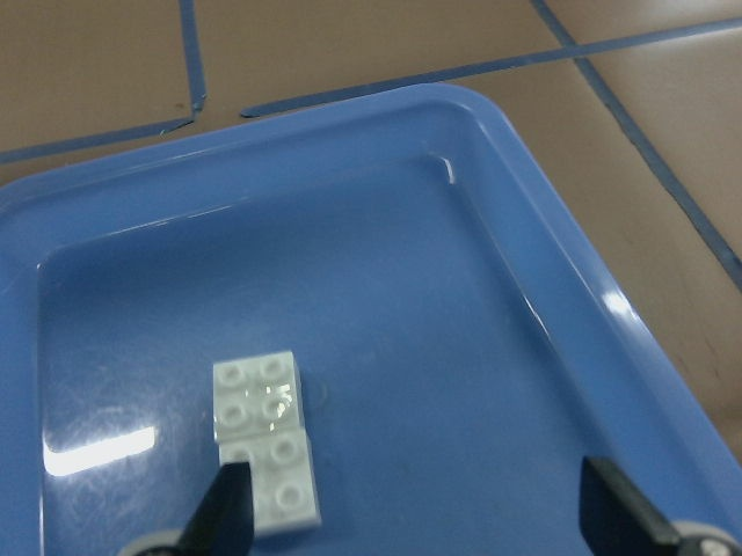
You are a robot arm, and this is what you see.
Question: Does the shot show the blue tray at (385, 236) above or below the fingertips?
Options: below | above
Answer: above

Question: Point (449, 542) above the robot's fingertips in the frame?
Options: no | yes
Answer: no

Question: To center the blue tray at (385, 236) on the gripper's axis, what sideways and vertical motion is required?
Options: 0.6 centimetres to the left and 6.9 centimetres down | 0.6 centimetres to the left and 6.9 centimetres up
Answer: 0.6 centimetres to the left and 6.9 centimetres up

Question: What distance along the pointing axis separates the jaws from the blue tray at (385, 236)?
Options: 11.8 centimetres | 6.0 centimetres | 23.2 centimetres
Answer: 11.8 centimetres

